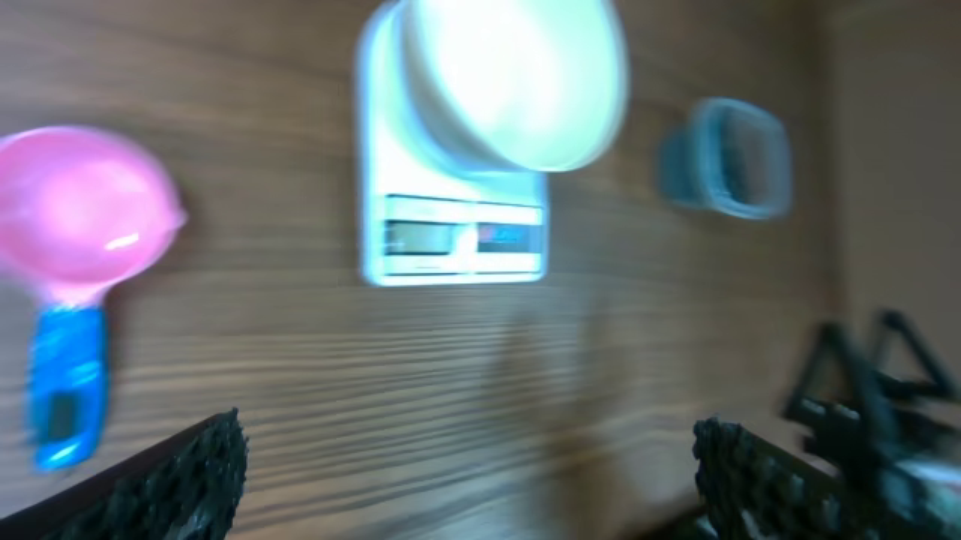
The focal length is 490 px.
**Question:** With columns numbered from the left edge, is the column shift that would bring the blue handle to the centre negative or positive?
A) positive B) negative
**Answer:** A)

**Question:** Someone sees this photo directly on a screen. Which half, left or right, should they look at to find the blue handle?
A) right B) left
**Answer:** B)

